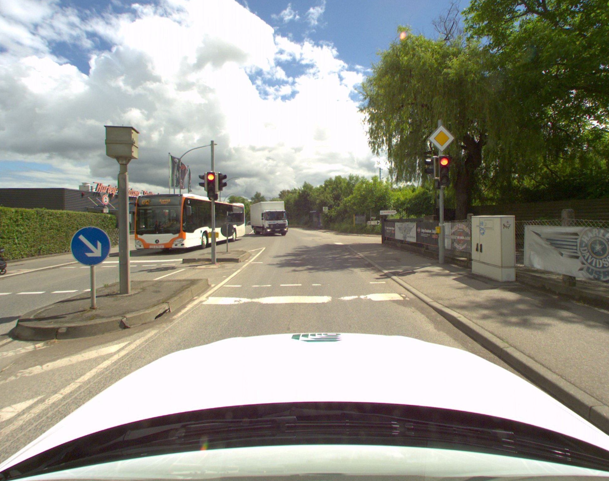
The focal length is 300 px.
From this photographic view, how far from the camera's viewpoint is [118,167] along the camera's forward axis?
5.42 m

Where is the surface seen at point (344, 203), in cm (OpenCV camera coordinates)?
(560, -512, 4099)

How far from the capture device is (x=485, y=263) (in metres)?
6.72

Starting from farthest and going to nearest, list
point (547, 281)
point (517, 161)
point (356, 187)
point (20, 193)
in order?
point (356, 187), point (20, 193), point (517, 161), point (547, 281)

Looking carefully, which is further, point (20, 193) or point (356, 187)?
point (356, 187)

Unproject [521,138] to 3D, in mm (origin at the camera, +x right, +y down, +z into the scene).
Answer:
(10519, -4889, 14012)

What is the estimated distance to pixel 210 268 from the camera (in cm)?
970

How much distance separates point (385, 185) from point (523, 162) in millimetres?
22005

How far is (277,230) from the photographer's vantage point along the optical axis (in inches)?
1200

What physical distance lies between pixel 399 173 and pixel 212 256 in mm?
13118

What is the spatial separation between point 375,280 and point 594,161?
764 inches

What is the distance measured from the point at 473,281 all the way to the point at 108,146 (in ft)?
24.5

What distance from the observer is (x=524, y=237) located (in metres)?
5.89

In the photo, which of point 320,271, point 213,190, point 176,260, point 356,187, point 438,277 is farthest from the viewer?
point 356,187

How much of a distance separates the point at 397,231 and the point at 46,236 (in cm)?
1573

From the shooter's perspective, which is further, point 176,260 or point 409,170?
point 409,170

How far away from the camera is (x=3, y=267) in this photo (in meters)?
9.30

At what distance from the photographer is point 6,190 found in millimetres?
25194

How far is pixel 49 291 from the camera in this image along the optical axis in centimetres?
723

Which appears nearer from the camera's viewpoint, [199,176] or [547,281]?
[547,281]

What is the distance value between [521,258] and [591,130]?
16906 millimetres

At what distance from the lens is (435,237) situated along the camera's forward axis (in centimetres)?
1010

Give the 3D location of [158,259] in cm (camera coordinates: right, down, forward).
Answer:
(-613, 76, 1299)
